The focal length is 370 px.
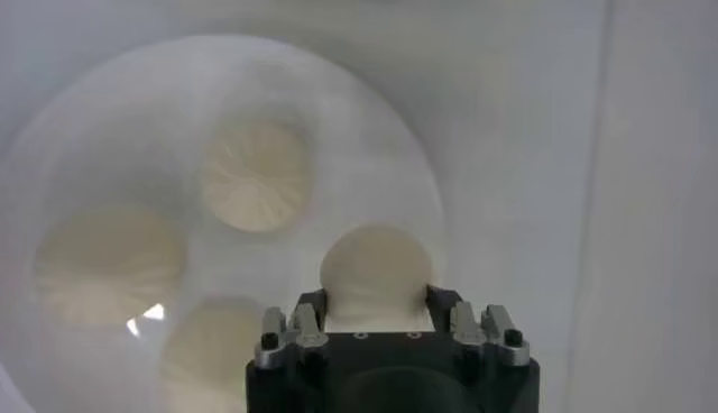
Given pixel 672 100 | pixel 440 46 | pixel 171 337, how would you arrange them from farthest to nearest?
pixel 672 100 > pixel 440 46 > pixel 171 337

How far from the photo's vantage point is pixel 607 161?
1.280 ft

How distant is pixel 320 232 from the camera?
300mm

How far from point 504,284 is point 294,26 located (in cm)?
30.0

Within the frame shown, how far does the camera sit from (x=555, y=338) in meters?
0.389

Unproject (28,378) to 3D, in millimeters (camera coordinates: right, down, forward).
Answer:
(-219, 109, 241)

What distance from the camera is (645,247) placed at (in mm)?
409

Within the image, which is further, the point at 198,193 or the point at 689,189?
the point at 689,189

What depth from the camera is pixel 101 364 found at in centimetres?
25.4

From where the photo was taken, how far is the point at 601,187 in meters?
0.390

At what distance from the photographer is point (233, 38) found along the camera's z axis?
0.254 metres

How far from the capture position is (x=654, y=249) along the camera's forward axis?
0.414 meters

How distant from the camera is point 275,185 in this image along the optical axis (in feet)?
0.939

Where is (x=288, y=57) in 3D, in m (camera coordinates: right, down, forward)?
(-0.053, -0.113, 0.268)

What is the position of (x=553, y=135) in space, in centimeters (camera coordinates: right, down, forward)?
(19.4, -7.9, 37.3)

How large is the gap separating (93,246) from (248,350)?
131 millimetres

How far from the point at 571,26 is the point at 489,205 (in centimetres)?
20.6

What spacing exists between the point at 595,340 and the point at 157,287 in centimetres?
42.7

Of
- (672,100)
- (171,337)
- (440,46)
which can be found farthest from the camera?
(672,100)

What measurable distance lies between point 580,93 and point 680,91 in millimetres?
136

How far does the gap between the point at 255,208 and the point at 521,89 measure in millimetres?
274

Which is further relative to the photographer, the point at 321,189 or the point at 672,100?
the point at 672,100

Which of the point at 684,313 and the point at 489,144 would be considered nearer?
the point at 489,144
